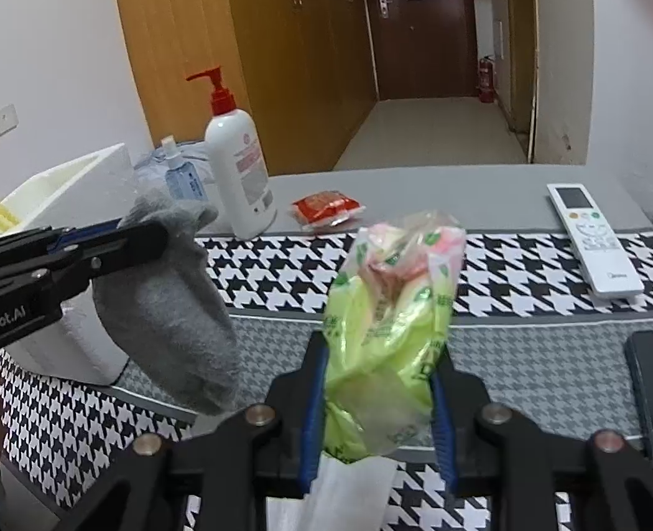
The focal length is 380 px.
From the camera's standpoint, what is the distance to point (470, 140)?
246.0 cm

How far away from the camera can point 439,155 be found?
91.62 inches

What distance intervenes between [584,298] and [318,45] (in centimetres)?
225.2

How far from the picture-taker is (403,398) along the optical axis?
0.299 feet

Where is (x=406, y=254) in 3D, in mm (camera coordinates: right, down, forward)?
(24, -3, 115)

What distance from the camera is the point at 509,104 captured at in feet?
8.097

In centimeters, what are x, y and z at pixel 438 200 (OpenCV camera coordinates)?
(13.2, -7.7, 43.4)

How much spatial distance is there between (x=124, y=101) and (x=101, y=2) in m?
0.492

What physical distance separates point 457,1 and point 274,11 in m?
2.306

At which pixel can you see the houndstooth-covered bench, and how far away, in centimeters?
(524, 256), 32.5 centimeters

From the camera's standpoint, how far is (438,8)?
2.882m

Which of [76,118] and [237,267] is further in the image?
[76,118]

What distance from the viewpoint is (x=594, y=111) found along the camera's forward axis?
3.101 ft

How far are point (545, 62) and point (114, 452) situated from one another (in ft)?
6.525

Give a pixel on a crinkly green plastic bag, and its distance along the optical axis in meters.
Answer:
[393,312], 0.108 meters

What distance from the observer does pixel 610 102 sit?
0.903 metres

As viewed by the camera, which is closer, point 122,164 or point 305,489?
point 305,489

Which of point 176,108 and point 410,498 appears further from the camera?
point 176,108

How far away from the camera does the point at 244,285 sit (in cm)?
38.0
